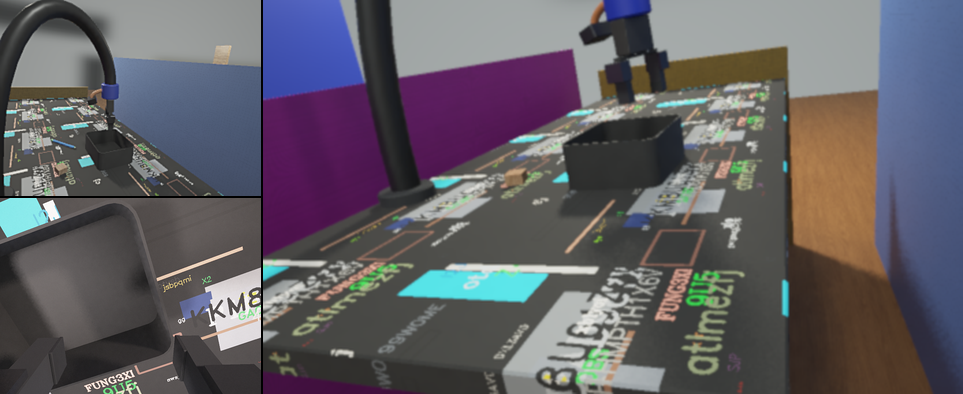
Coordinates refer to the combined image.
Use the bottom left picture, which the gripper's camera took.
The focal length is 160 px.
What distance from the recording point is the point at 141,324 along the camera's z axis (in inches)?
8.84

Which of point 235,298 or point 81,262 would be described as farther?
point 235,298

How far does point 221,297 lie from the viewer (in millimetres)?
222

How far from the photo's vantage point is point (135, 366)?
25.2 centimetres

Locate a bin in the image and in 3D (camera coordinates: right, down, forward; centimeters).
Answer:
[83,293], at (-5.8, -0.3, 20.5)

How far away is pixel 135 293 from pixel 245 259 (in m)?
0.144

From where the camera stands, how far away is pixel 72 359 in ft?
0.681

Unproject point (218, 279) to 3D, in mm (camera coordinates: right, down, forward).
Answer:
(114, -22, 213)

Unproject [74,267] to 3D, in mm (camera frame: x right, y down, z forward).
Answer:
(-66, -33, 194)

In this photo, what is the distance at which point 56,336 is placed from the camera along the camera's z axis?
8.78 inches

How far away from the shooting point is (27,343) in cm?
22.4

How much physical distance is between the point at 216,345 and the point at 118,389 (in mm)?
168

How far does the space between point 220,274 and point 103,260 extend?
14.9 centimetres

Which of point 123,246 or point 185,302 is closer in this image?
point 123,246

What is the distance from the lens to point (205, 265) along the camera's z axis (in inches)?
8.11

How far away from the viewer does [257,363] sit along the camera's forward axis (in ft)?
0.869

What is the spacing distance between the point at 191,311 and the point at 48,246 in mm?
197

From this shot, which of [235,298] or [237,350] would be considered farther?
[237,350]
